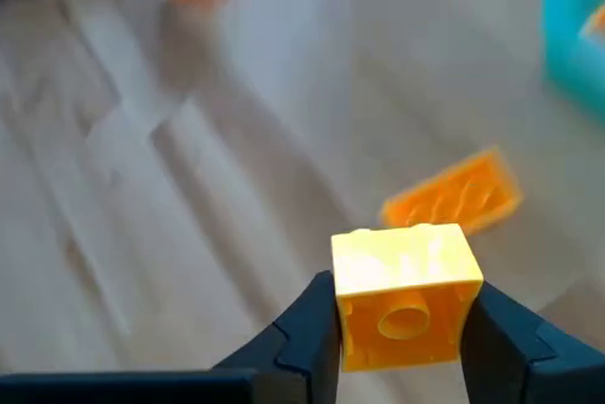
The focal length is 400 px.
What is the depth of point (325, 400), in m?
0.083
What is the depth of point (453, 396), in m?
0.211
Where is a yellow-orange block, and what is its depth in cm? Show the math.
Pixel: (455, 195)
Endpoints: (436, 175), (465, 234)
Apparent size = sqrt((465 - 436)^2 + (234 - 175)^2) = 66 px
Physical size ≈ 3.4 cm
Depth = focal length * physical size / apparent size = 400 * 3.4 / 66 = 20.6 cm
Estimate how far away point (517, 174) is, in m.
0.220
